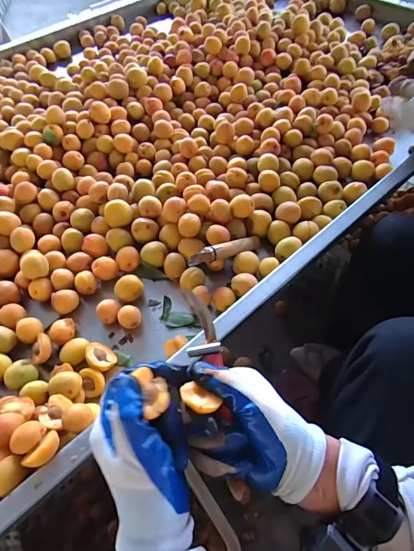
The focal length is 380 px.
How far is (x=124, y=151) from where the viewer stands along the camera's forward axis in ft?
2.46

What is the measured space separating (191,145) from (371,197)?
0.35 metres

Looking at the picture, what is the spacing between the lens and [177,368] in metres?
0.36

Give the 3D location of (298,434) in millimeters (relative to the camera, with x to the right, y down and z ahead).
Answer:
(78, 136, 320)

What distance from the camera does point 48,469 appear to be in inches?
15.97

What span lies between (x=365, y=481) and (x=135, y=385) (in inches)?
8.05

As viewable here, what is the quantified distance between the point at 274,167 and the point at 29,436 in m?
0.55

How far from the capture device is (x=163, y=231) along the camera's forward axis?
0.62 m

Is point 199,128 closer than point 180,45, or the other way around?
point 199,128

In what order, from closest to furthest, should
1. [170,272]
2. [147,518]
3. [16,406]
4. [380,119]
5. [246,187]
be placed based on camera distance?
[147,518], [16,406], [170,272], [246,187], [380,119]

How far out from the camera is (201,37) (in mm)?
964

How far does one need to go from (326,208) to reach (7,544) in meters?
0.82

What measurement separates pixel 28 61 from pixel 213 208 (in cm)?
77.7

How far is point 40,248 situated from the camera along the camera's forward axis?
0.62 meters

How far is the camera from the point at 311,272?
927 millimetres

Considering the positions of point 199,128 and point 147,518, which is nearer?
point 147,518

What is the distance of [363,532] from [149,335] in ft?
1.13

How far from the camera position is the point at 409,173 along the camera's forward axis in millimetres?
637

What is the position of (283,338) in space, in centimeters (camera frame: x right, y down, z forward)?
(19.3, 16.0, 95.4)

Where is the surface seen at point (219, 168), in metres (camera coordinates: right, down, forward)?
(0.023, -0.204, 0.716)

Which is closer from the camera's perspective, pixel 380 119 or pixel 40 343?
pixel 40 343

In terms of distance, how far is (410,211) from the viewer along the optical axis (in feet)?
2.76

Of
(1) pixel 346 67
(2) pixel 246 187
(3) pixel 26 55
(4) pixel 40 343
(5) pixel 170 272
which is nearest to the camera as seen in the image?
(4) pixel 40 343
